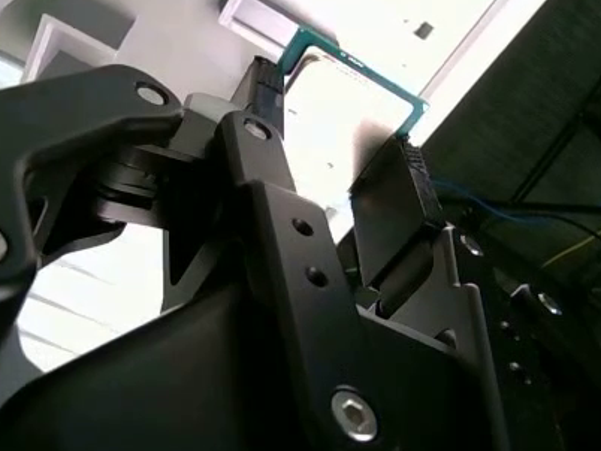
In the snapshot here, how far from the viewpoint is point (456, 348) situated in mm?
99

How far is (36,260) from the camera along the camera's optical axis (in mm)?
68

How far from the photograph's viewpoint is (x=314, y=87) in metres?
0.148

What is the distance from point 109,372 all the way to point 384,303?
0.080 metres

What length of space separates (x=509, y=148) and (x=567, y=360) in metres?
1.262

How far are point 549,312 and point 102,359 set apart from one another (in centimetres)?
9.2

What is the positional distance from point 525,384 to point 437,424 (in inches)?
0.67

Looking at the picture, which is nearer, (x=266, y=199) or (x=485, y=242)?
(x=266, y=199)

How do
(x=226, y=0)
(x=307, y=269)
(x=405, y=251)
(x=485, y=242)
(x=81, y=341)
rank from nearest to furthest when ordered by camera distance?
1. (x=307, y=269)
2. (x=405, y=251)
3. (x=226, y=0)
4. (x=81, y=341)
5. (x=485, y=242)

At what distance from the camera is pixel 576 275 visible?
150.4 cm

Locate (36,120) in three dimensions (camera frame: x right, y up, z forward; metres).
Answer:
(-0.039, 0.016, 0.087)

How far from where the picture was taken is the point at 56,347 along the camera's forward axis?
428 mm

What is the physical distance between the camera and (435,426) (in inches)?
3.23

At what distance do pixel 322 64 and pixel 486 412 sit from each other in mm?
93

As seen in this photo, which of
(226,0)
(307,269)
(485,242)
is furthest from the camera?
(485,242)

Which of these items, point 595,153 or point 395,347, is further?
point 595,153

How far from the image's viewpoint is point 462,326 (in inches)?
3.98

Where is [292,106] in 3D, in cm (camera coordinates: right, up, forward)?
(-0.2, 3.0, 15.0)

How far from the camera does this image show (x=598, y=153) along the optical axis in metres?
1.279

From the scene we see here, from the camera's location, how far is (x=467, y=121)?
1253 mm

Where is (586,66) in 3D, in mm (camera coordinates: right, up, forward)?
(567, 315, 1189)

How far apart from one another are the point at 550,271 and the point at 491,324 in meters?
1.518

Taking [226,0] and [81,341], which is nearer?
[226,0]
